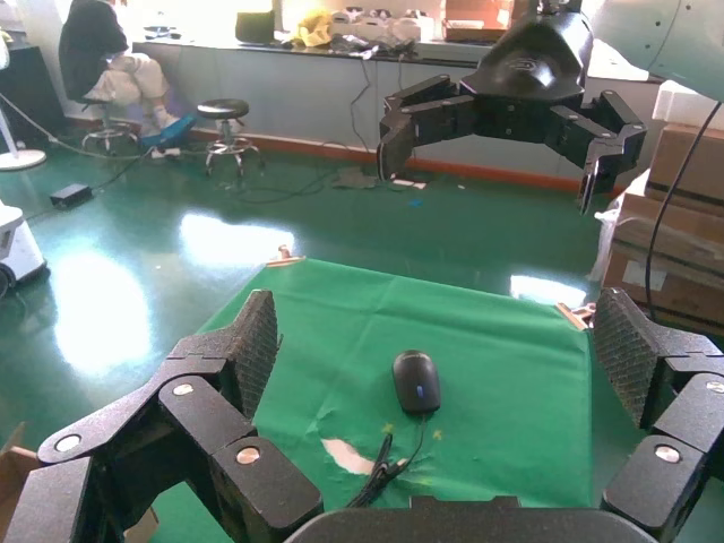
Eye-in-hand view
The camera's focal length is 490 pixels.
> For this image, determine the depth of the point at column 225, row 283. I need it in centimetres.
259.3
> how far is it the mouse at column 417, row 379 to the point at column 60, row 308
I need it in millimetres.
2340
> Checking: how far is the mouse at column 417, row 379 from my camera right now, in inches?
26.4
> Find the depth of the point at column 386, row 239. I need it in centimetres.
288.3
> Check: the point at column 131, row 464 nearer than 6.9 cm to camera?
no
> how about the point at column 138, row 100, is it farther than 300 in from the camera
no
